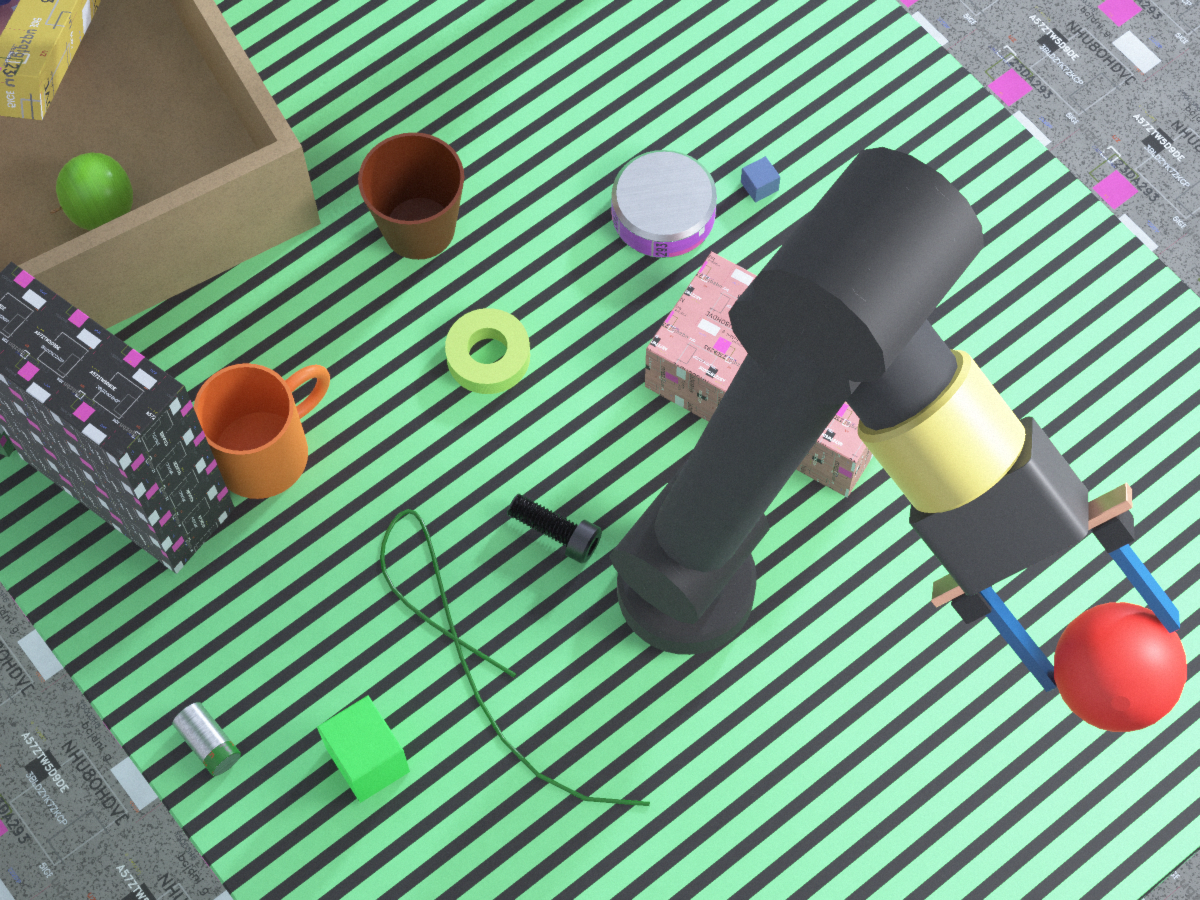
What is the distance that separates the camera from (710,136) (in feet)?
6.12

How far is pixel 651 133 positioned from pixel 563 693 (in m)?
0.49

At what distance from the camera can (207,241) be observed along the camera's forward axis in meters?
1.77

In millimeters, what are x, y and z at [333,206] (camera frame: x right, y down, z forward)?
(-219, -200, 1840)

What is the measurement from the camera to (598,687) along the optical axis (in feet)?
5.49

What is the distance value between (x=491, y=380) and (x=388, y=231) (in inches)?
5.72

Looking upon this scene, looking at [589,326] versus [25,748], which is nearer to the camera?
[589,326]

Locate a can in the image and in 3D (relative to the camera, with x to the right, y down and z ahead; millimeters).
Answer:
[663, 203], at (51, -198, 1799)

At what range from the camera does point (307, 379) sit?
1699mm

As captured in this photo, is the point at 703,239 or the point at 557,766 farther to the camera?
the point at 703,239

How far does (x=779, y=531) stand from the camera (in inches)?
67.80

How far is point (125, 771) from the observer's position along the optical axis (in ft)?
8.39

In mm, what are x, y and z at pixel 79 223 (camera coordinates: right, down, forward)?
(-417, -181, 1795)

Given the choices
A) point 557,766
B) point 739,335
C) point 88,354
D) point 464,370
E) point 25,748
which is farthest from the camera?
point 25,748

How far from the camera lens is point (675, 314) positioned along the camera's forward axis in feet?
5.64

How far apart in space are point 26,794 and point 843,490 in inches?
48.37

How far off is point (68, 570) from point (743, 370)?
0.67m

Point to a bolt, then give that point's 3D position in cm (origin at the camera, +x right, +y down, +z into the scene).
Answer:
(557,528), at (-3.2, 6.0, 170.2)

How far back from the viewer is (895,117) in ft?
6.14
